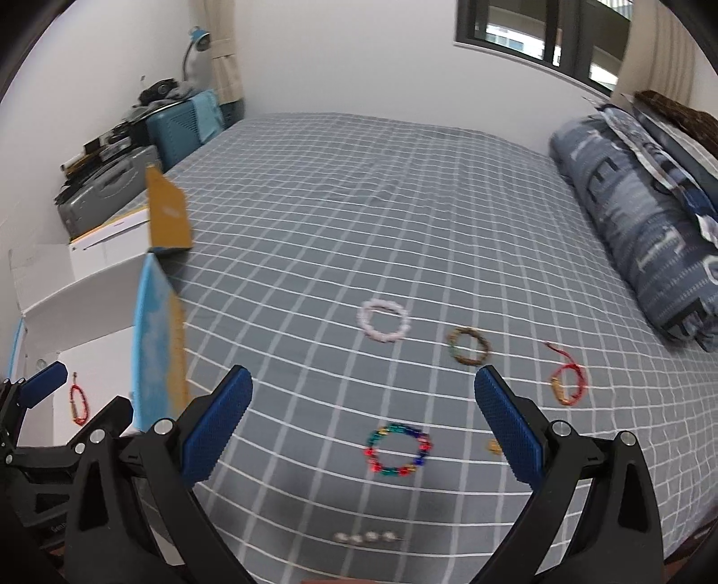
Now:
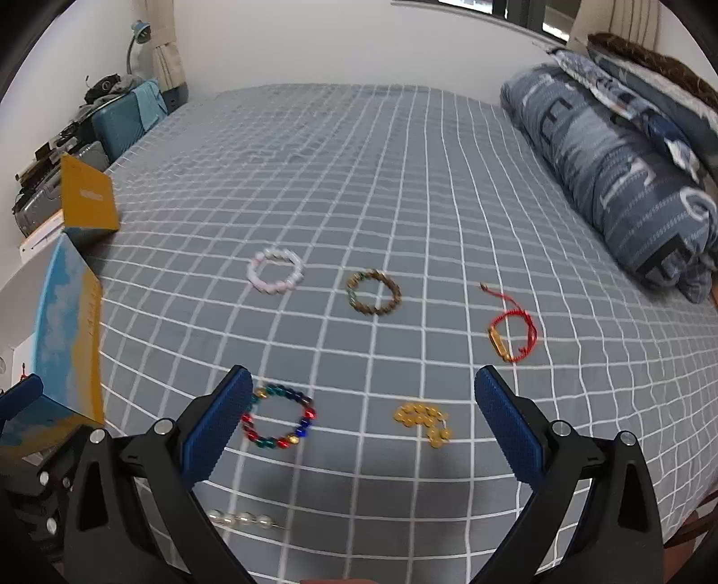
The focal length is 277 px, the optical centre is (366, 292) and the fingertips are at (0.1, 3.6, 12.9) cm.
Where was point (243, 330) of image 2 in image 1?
[362, 375]
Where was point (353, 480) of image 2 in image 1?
[460, 496]
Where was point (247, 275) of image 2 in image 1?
[359, 323]
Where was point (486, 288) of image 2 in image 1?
[550, 345]
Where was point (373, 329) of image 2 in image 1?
[471, 378]
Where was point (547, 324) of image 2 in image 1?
[592, 374]
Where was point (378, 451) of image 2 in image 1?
[477, 473]
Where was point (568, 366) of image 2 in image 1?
[605, 408]
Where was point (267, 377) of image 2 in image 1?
[390, 417]
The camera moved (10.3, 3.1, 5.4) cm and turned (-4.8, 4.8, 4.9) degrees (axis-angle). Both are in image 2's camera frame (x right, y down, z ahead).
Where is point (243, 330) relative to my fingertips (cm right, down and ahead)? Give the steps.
Same point in image 1: (362, 375)
Lens distortion: too large to triangulate
Depth by eye ≈ 26.3 cm
Right of the camera ≈ -12.7 cm
Down from the camera ≈ 3.9 cm
Offset = (right, down, depth) - fingertips = (-12.7, 3.9, 26.3) - (0.1, 3.6, 12.9) = (-12.8, 0.3, 13.4) cm
Would the fingertips close on that exact spot? no
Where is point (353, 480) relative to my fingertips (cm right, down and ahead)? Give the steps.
Same point in image 1: (460, 496)
Lens distortion: too large to triangulate
Depth by eye ≈ 18.5 cm
Right of the camera ≈ -1.0 cm
Down from the camera ≈ 15.1 cm
Offset = (right, down, depth) - fingertips = (-1.0, 15.1, 18.5) - (0.1, 3.6, 12.9) = (-1.1, 11.5, 5.6) cm
Would the fingertips close on that exact spot? no
